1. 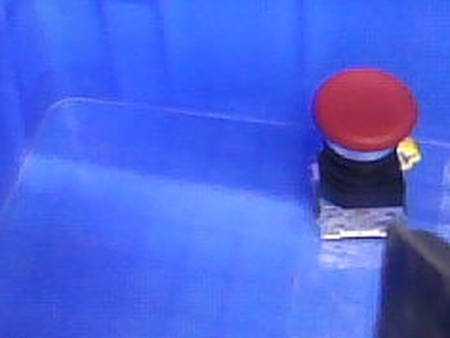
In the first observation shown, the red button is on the right.
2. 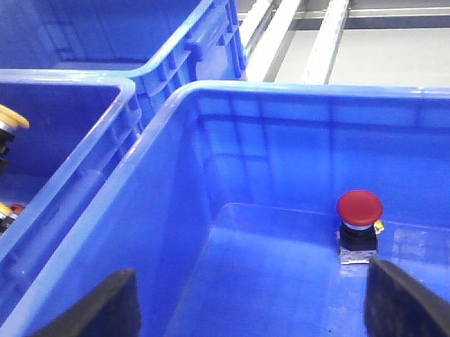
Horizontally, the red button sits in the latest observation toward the right.
